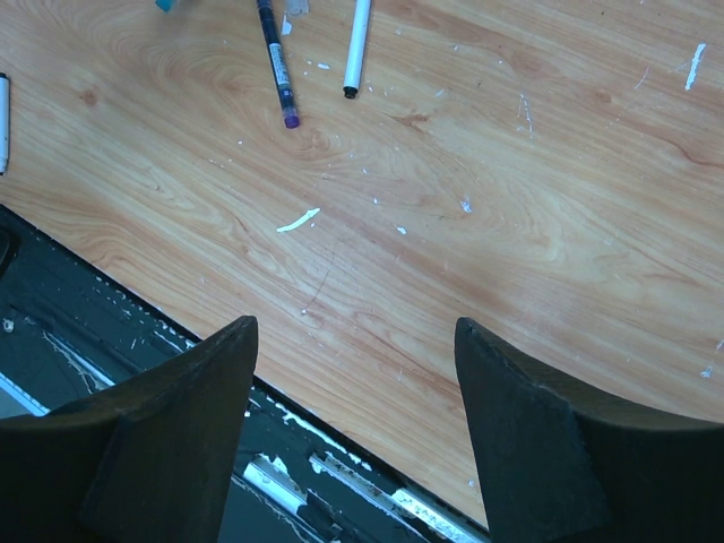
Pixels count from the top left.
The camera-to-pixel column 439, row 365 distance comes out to 27.7 centimeters.
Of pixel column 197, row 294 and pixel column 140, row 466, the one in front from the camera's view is pixel column 140, row 466.
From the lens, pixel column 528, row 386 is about 8.8 centimeters away.
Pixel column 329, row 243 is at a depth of 29.7 centimeters.
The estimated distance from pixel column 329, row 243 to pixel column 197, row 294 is 10.8 centimeters.
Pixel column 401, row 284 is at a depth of 28.4 centimeters.
